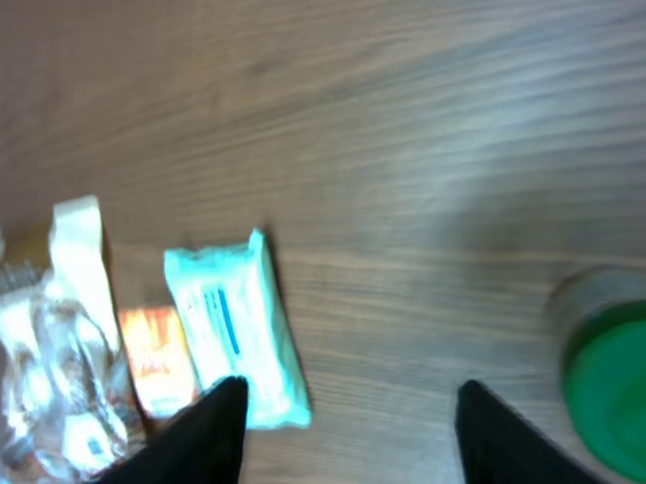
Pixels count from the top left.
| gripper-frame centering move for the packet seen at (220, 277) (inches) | left: 3, down: 3 |
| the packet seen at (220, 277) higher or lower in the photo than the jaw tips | higher |
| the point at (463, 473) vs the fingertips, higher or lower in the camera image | lower |
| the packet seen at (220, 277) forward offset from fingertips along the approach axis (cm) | 17 |
